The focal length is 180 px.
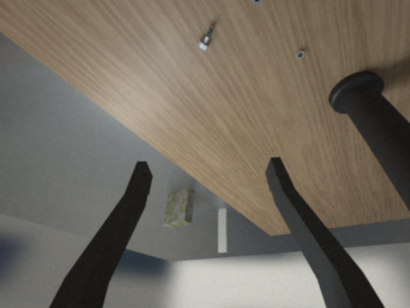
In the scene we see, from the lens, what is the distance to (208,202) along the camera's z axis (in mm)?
2297

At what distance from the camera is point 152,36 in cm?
32.9

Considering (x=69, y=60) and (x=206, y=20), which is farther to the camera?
(x=69, y=60)

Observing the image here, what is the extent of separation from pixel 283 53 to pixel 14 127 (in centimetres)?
199.5

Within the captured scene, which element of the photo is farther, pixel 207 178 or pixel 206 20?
pixel 207 178

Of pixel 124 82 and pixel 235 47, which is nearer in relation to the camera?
pixel 235 47

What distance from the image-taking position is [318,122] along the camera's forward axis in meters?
0.46

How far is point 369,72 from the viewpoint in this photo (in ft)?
1.14

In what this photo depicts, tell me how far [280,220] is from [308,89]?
2.513ft

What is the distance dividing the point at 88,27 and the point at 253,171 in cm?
56.1

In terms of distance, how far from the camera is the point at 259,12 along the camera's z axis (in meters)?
0.29

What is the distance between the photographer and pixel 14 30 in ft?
1.09

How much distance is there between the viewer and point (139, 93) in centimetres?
42.0

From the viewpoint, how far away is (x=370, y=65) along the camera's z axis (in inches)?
13.60

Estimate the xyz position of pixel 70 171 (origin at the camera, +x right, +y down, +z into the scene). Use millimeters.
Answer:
(-1393, 179, 1911)

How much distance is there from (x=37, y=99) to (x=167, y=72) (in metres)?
1.36

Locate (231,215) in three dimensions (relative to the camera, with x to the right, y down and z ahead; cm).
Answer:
(37.5, 85.5, 256.9)
